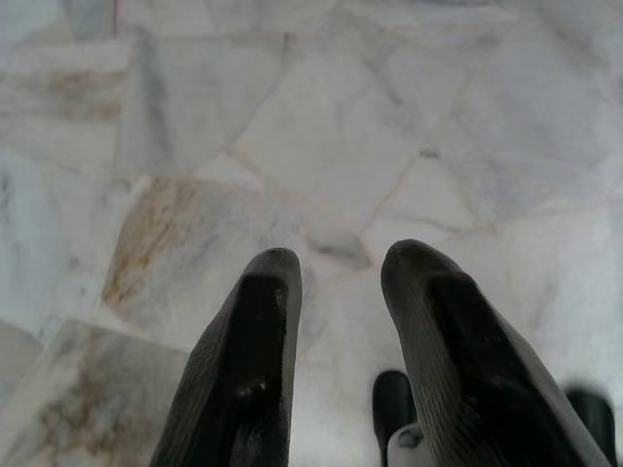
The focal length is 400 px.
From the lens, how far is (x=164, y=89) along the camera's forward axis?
2.852 feet

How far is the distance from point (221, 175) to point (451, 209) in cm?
45.2

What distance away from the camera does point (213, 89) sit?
856 mm

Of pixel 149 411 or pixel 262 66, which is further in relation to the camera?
pixel 262 66

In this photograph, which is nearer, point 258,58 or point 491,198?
point 491,198

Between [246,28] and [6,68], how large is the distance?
58.1 cm

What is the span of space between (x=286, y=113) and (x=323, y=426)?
60.2 cm

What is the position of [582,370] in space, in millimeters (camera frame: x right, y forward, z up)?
(429, 640, -212)

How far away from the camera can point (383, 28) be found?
849 mm

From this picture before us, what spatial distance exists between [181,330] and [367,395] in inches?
14.08

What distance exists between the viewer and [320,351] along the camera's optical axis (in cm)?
69.5

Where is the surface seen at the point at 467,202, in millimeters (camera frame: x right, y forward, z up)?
(275, 719, 64)

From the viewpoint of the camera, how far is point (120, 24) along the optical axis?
0.913m

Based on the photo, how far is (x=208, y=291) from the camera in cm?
75.1

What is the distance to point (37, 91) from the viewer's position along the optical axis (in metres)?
0.907

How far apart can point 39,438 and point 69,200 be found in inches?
18.31

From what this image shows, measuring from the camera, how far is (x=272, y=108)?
0.832 meters

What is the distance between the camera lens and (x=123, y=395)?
73.5 centimetres

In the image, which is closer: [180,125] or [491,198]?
[491,198]

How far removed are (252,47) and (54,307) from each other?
0.686 metres

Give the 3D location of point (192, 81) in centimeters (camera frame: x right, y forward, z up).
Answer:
(-27.1, 86.5, 34.4)
